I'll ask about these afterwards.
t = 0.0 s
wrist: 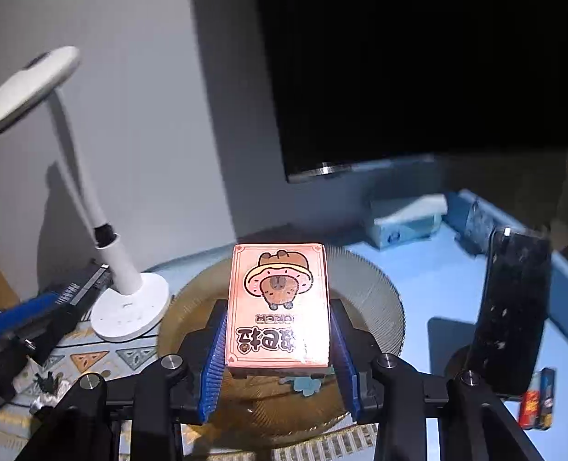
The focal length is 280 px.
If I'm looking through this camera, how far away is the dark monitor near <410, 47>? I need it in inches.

12 inches

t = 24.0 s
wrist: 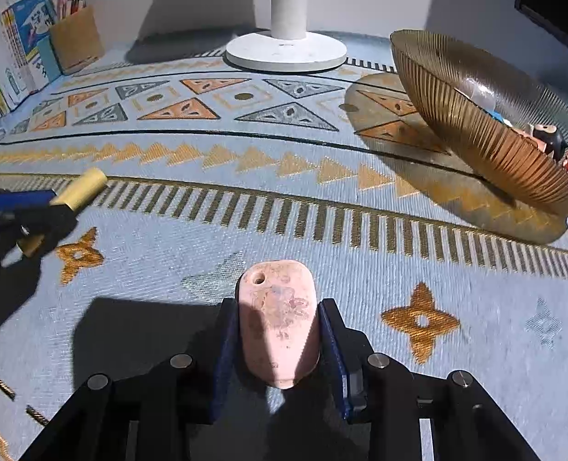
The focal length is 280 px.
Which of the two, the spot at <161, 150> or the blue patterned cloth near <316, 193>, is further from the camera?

the spot at <161, 150>

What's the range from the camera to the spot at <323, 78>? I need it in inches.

11 inches

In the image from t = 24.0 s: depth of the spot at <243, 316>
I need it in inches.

5 inches

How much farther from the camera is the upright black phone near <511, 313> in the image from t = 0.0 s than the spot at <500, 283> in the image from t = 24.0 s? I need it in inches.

2 inches

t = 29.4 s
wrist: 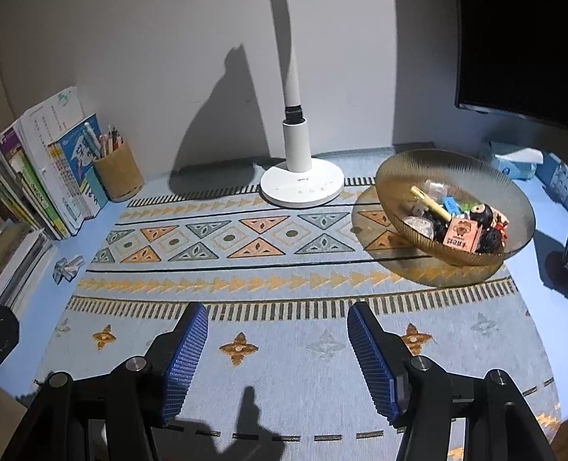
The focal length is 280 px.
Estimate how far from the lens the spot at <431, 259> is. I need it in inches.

14 inches

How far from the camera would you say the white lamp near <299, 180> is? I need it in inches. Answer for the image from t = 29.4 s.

20 inches

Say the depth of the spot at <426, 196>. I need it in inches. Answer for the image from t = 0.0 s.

18 inches

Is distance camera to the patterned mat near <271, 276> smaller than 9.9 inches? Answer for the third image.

no

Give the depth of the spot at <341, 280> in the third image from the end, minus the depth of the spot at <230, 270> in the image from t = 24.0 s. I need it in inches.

9 inches

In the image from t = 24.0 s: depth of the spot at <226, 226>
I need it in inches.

6 inches

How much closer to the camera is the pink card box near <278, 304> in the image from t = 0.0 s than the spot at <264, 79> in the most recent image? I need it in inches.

15 inches

